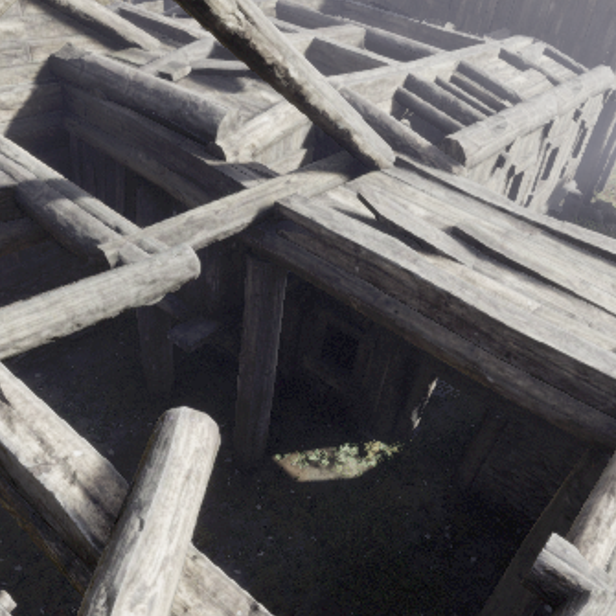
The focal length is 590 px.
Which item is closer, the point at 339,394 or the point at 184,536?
the point at 184,536

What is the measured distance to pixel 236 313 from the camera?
30.5 feet

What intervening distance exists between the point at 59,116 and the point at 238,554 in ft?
24.2

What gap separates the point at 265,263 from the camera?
25.0ft

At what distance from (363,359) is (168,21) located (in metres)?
6.72

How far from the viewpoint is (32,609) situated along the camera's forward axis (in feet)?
26.9

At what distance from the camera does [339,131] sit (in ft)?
23.9

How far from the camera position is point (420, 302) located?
6.25 metres

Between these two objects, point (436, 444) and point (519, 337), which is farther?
point (436, 444)

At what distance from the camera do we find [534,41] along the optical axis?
15.5 meters

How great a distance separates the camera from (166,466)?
3.47 m

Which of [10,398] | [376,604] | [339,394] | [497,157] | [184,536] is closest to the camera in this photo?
[184,536]

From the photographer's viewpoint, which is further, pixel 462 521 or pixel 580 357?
pixel 462 521

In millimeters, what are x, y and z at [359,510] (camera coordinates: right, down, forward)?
(875, 3429, 9563)

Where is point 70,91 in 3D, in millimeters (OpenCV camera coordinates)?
(-3461, -3120, 9110)

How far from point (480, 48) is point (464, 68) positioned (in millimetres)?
1481

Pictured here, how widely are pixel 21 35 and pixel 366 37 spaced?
7131 mm

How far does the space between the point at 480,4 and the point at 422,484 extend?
14200 mm

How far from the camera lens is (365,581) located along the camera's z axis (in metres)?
8.91

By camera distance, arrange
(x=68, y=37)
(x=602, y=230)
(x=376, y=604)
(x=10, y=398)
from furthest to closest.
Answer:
(x=602, y=230)
(x=68, y=37)
(x=376, y=604)
(x=10, y=398)

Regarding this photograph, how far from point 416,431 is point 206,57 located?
771cm

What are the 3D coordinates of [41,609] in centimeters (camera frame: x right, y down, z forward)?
(-381, 435, 819)

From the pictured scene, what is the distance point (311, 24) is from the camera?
13838 millimetres
